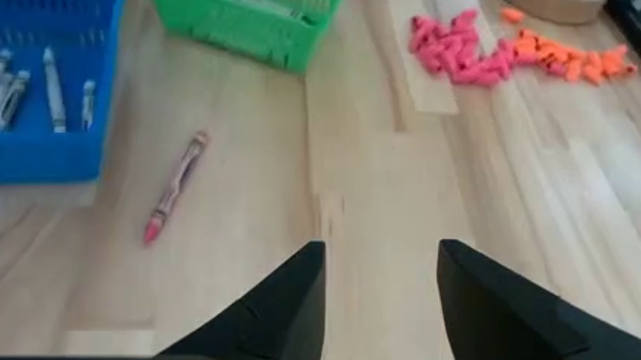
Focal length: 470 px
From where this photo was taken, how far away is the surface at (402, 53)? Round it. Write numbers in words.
seventeen inches
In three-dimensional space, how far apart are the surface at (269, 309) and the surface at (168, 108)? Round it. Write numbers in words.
twelve inches
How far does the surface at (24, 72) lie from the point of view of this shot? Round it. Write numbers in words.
thirteen inches
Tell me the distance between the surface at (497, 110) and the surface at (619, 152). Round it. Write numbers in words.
five inches
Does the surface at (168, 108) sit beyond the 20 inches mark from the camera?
no
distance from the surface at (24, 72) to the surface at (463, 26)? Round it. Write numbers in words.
fifteen inches
